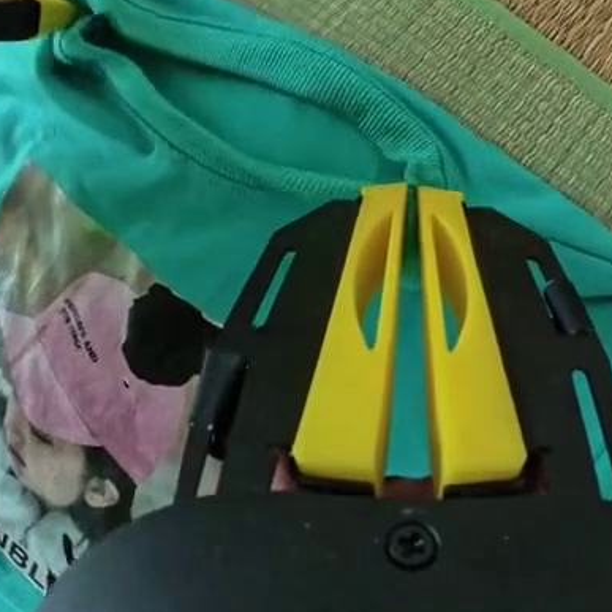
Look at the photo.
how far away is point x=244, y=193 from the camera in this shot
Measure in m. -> Close to 0.243 metres.
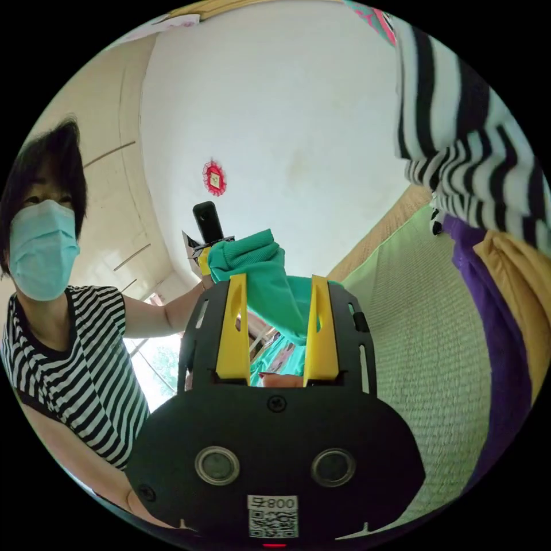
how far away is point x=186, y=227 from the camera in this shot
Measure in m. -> Close to 2.066 metres.
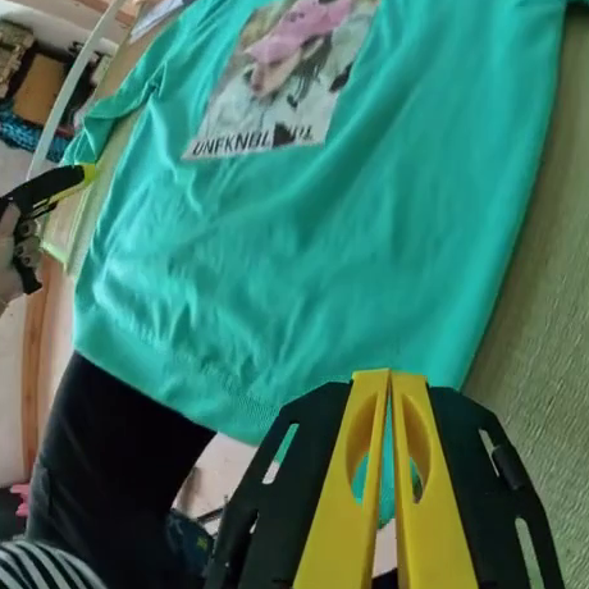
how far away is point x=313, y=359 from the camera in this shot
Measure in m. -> Close to 0.269 metres.
